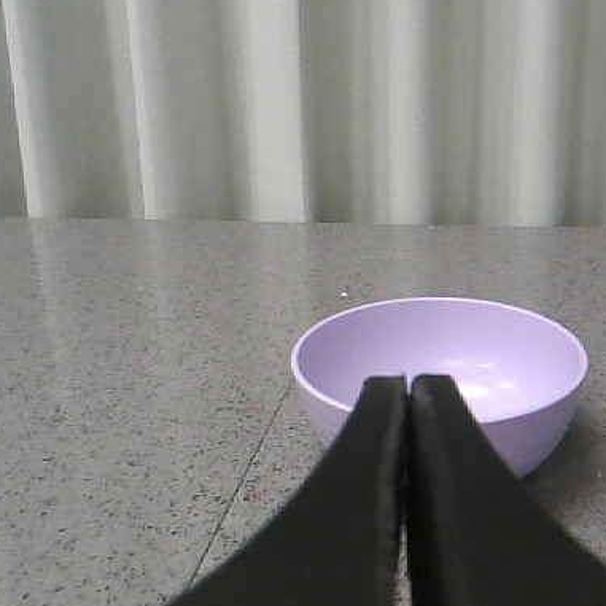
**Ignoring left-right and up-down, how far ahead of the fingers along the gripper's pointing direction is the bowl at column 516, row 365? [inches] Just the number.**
9.6

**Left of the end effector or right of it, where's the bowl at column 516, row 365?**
right

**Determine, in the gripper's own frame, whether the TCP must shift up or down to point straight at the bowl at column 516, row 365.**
down

